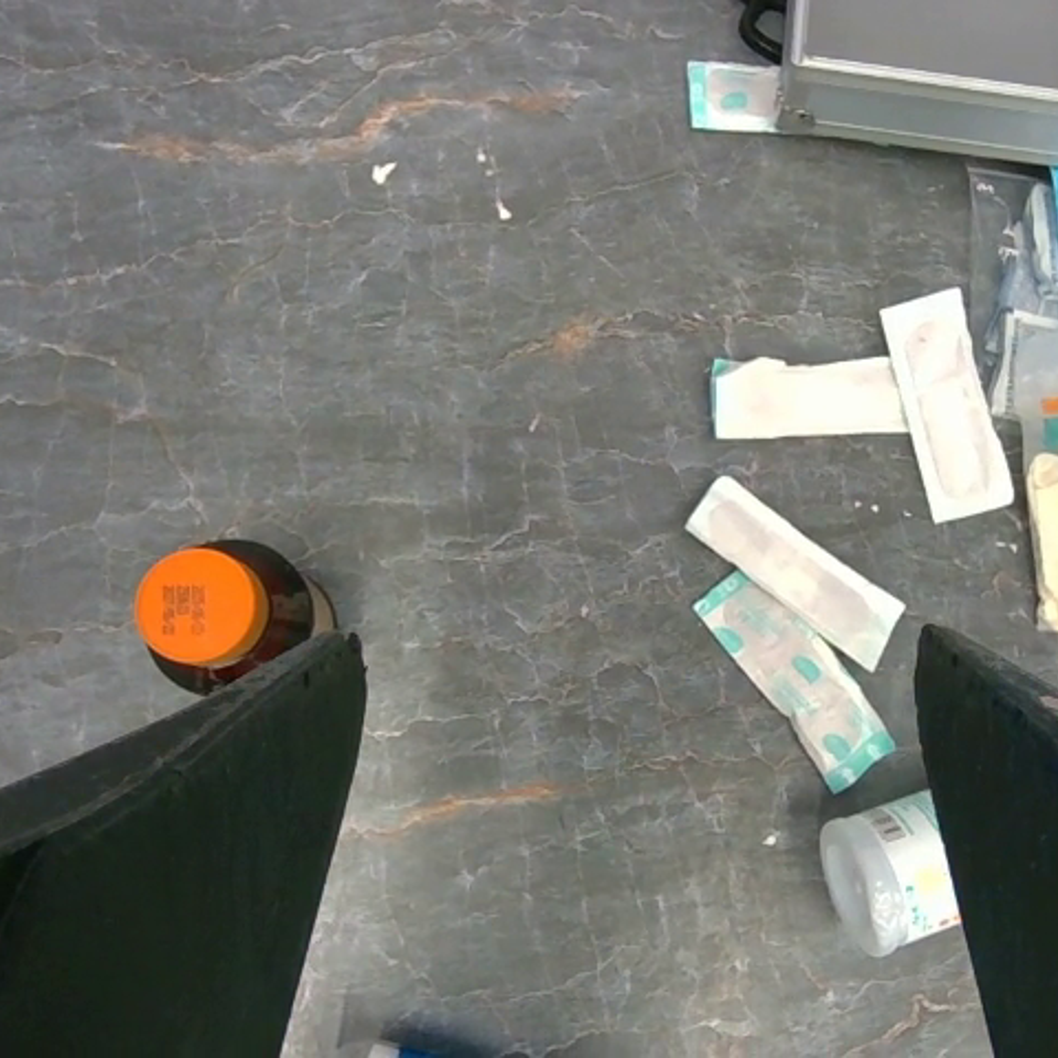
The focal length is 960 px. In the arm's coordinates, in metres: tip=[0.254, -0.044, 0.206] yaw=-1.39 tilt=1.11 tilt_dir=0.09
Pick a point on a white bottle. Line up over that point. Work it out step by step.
White bottle: pixel (882, 847)
Where the gripper would land: (539, 702)
Gap right in the image ≈ 0.110 m
Gap up in the image ≈ -0.049 m
Image right, in the arm's axes = (cos(yaw), sin(yaw)) = (cos(-1.39), sin(-1.39)) = (0.180, -0.984)
Image up, in the arm's axes = (-sin(yaw), cos(yaw)) = (0.984, 0.180)
Move = gap right * image right + gap up * image up = 0.110 * (0.180, -0.984) + (-0.049) * (0.984, 0.180) = (-0.028, -0.117) m
Goal = tip + move = (0.254, -0.044) + (-0.028, -0.117) = (0.226, -0.161) m
Distance to move = sqrt((-0.028)^2 + (-0.117)^2) = 0.120 m
Lined up before the move (within 0.02 m)? 0.120 >= 0.02, so no
